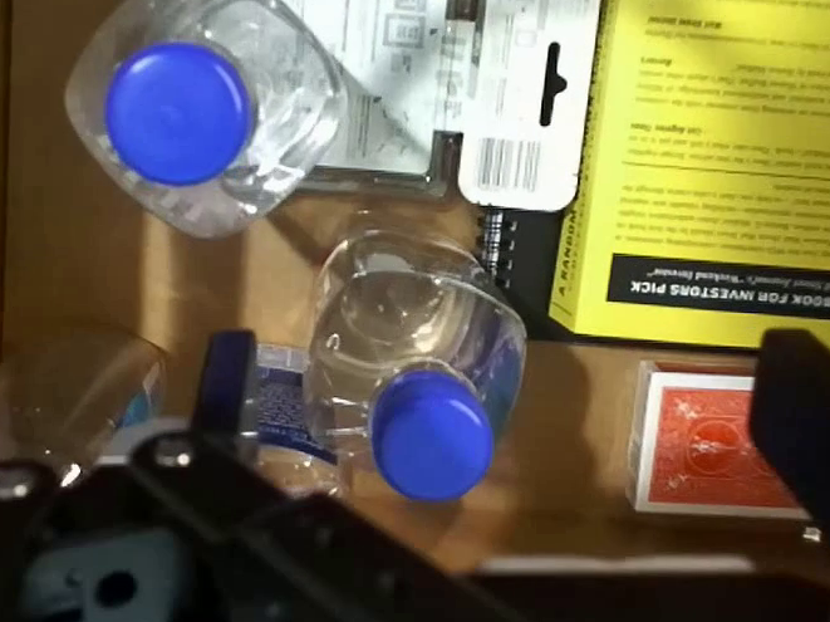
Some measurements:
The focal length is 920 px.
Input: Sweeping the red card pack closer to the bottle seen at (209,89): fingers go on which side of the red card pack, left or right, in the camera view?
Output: Right.
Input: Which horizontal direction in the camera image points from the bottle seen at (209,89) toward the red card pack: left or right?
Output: Right.
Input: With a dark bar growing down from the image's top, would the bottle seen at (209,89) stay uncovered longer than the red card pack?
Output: No.
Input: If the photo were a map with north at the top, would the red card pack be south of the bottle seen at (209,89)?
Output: Yes.
